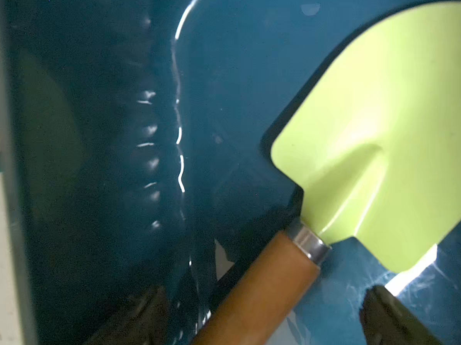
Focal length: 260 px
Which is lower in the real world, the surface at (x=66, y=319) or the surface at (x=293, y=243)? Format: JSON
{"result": "surface at (x=293, y=243)"}

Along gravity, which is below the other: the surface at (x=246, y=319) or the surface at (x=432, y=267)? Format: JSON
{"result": "surface at (x=432, y=267)"}

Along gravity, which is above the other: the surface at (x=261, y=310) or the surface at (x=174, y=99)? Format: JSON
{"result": "surface at (x=261, y=310)"}

